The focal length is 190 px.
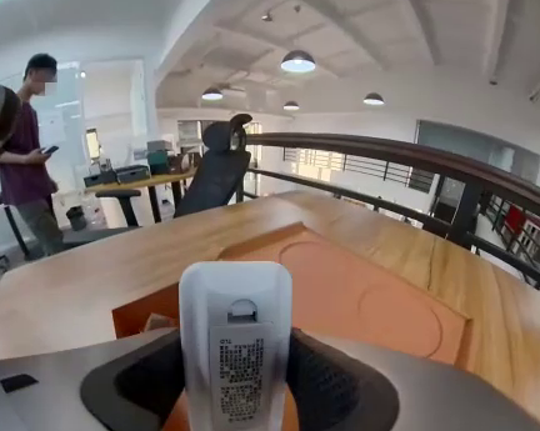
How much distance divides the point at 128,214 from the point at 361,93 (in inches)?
330.59

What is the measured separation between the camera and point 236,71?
5.734 m

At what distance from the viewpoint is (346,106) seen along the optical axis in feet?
23.350

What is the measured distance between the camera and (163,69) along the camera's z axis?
2.669 meters

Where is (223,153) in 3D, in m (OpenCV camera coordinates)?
(-0.226, -0.316, 0.906)

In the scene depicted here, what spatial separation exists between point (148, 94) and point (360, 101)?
23.651ft

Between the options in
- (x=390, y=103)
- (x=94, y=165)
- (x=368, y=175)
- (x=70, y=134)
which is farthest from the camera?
(x=368, y=175)

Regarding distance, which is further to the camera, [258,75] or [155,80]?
[258,75]

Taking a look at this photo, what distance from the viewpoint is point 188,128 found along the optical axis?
21.715 ft

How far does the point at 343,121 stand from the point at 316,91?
5.377 ft

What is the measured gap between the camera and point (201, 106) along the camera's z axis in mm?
6242

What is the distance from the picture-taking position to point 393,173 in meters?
6.979

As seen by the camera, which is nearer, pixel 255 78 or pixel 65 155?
pixel 65 155

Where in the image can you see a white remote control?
[233,356]

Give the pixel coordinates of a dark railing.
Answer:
[433, 171]

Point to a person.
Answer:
(24, 151)

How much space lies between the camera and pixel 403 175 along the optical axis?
22.211 feet

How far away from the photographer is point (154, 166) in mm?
1391

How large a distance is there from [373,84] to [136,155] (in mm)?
7922

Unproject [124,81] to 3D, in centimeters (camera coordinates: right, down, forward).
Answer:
(-273.9, -279.4, 269.8)
